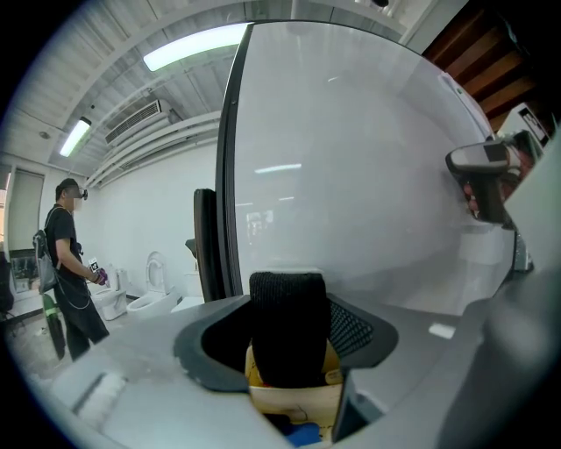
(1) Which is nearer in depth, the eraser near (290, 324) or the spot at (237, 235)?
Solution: eraser near (290, 324)
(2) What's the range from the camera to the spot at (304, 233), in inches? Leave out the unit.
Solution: 5.1
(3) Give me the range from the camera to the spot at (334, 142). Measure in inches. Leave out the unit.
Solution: 5.3
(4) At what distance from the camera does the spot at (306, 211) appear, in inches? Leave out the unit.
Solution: 5.1
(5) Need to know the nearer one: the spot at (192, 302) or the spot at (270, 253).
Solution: spot at (270, 253)
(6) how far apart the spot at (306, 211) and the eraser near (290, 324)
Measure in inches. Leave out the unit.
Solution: 4.1
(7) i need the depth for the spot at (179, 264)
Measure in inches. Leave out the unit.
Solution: 58.1
